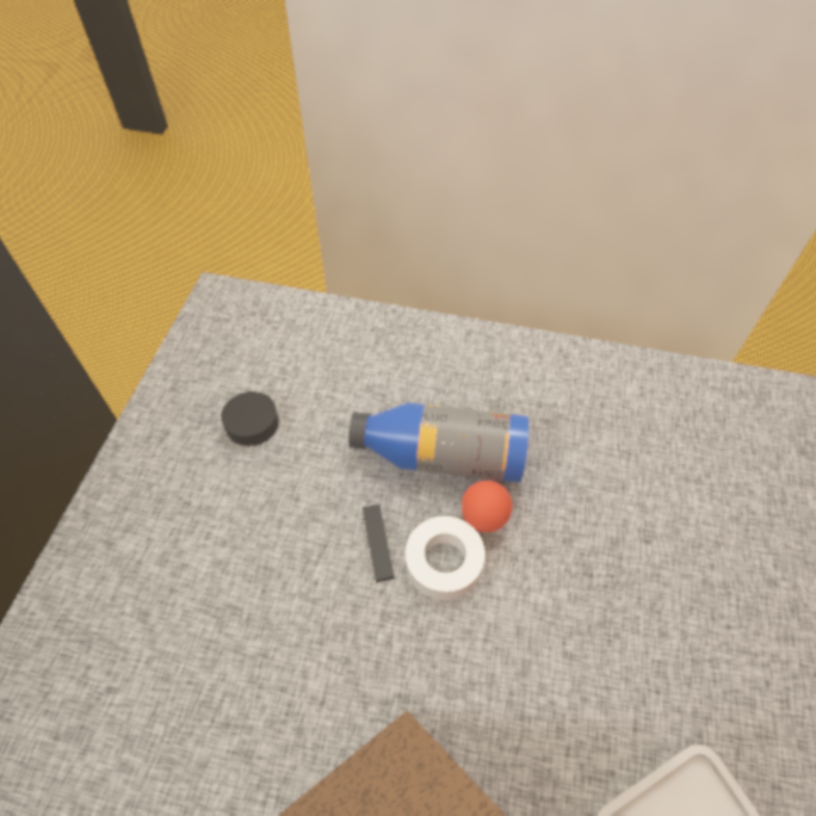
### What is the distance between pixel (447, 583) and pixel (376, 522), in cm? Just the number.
8

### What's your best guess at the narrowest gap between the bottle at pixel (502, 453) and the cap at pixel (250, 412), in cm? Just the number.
7

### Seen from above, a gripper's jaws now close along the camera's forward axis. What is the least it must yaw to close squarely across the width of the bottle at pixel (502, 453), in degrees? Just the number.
8

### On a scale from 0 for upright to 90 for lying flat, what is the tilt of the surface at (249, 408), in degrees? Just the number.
90

